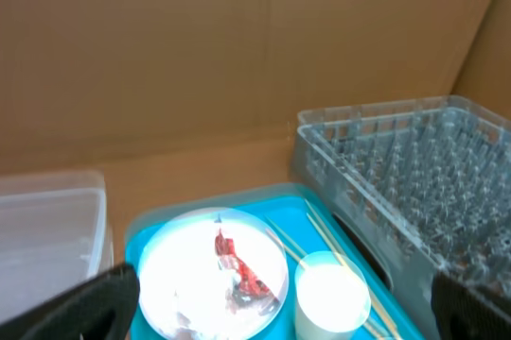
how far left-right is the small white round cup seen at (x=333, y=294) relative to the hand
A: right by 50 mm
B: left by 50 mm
A
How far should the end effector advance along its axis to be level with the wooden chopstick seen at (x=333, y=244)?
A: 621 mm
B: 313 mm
B
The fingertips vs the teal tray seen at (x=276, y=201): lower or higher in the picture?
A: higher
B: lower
B
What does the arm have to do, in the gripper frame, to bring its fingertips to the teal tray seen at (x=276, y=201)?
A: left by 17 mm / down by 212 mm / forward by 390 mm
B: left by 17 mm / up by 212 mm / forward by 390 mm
A
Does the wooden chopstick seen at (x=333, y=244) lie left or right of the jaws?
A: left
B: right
B
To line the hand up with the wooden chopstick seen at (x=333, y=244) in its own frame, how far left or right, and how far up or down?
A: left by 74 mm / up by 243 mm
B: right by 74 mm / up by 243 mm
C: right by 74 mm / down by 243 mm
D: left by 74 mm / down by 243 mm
C
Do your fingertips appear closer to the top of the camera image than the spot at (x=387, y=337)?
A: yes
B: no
A
